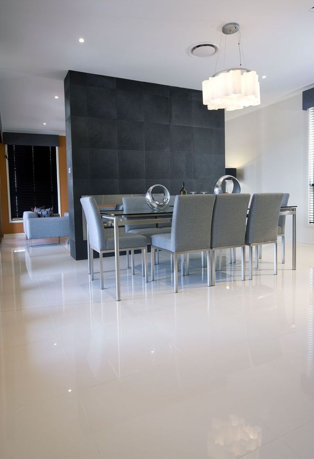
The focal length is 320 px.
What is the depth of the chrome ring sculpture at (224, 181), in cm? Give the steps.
Edge pixels: (214, 187), (241, 187)
Real size ≈ 29.6 cm
Size in pixels = 241 - 214 = 27 px
Depth = focal length · real size / size in pixels = 320 · 29.6 / 27 = 350.8 cm
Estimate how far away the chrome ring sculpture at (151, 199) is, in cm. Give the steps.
Edge pixels: (157, 184), (157, 210)
Real size ≈ 28.3 cm
Size in pixels = 210 - 184 = 26 px
Depth = focal length · real size / size in pixels = 320 · 28.3 / 26 = 348.3 cm
